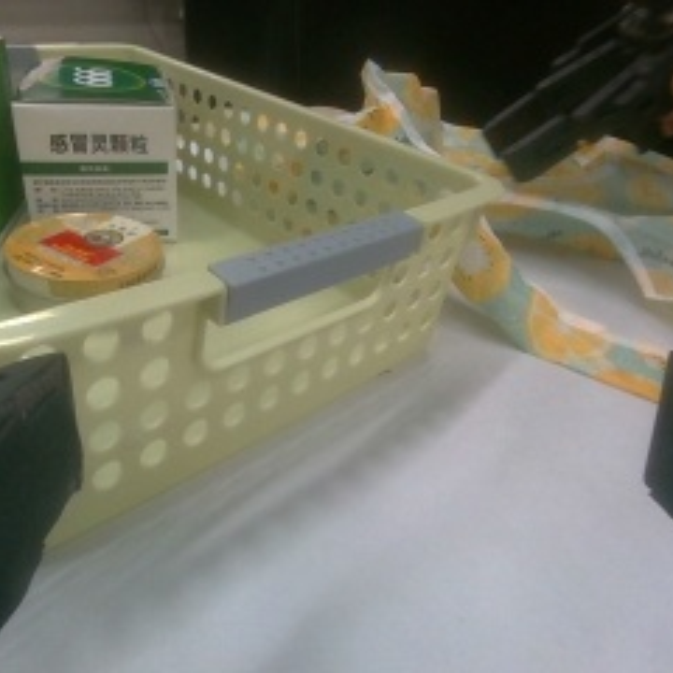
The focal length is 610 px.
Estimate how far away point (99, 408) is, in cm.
15.5
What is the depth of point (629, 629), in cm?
17.7
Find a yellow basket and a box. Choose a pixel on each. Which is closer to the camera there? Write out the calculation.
Yellow basket: pixel (194, 382), depth ≈ 17.6 cm
Box: pixel (96, 113), depth ≈ 29.3 cm
Compare the depths: 17.6 < 29.3
Closer: yellow basket
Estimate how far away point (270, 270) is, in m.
0.160
